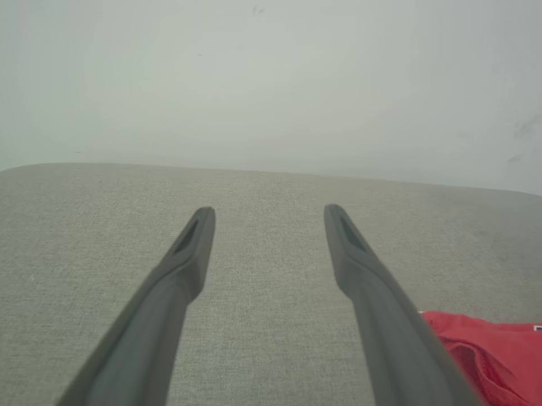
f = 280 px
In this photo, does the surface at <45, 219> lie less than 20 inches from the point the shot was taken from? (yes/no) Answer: Yes
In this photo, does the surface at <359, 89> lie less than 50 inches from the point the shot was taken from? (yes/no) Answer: Yes
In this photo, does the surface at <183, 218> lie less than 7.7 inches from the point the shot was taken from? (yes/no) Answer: No
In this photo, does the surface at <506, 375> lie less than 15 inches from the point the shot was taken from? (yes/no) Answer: Yes
